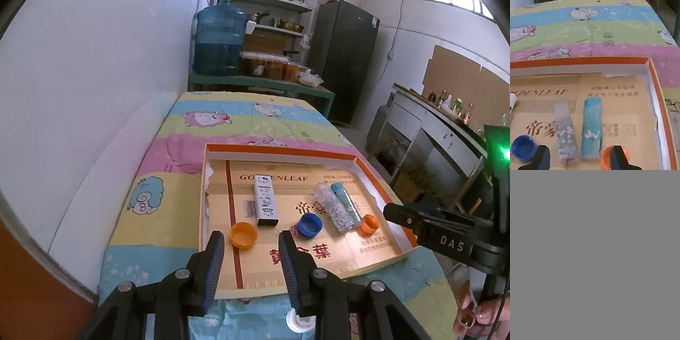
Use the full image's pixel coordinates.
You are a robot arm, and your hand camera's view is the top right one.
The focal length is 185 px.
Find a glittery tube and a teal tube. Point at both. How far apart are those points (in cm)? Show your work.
Glittery tube: pixel (566, 134), depth ≈ 20.0 cm
Teal tube: pixel (592, 129), depth ≈ 21.0 cm
Difference across the image ≈ 3.0 cm
Depth difference = 21.0 - 20.0 = 1.0 cm
Total distance = sqrt(difference across the image^2 + depth difference^2) = sqrt(3.0^2 + 1.0^2) = 3.2 cm
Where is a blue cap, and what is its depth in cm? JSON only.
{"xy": [524, 148], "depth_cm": 21.0}
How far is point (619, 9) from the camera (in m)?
0.494
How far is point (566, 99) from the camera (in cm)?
26.2
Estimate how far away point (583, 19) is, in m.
0.458
